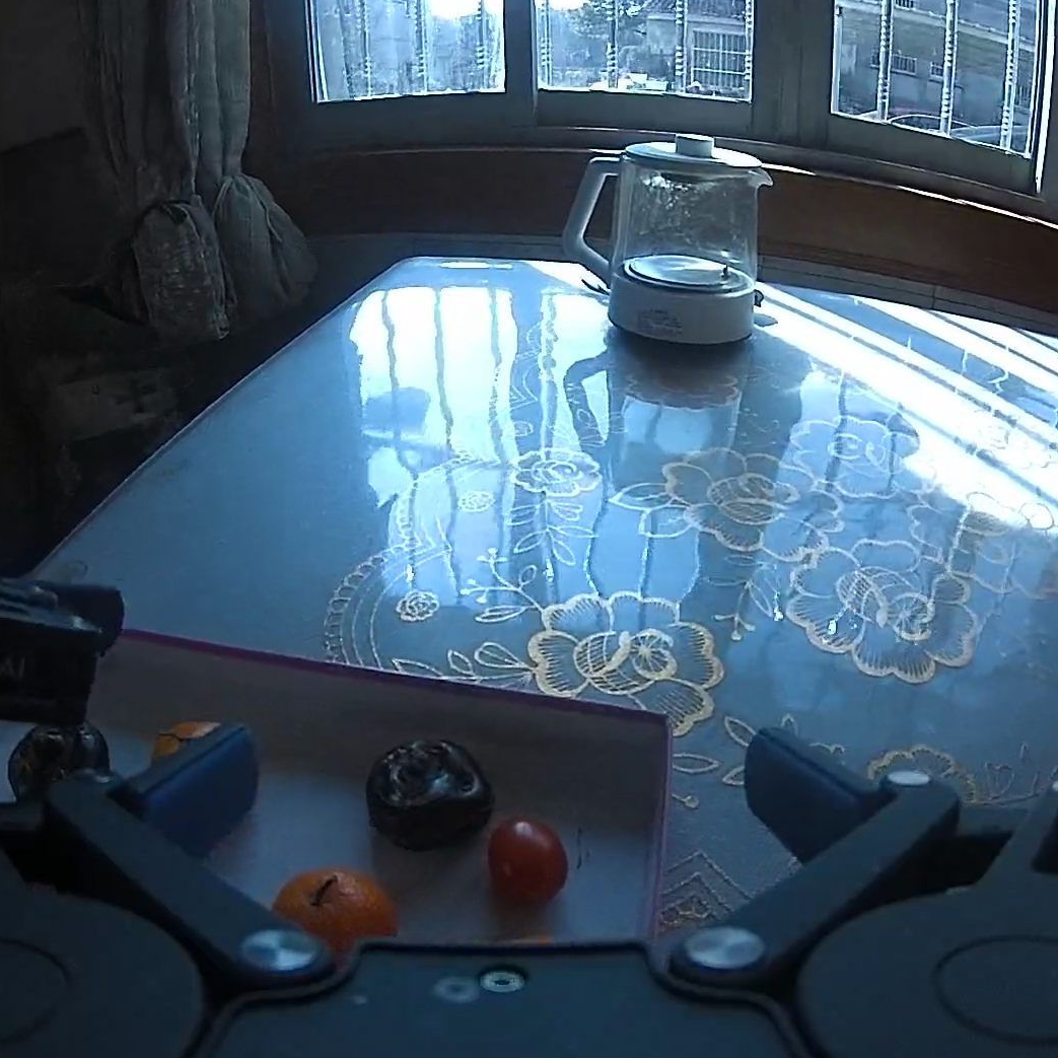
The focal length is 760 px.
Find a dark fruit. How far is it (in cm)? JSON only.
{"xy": [428, 793], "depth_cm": 24.8}
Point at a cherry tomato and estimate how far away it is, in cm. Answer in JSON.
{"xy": [523, 852], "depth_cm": 23.1}
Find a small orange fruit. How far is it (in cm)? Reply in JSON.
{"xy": [344, 907], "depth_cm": 20.3}
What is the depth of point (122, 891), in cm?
6.5
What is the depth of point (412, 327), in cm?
67.0
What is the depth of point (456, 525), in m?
0.416
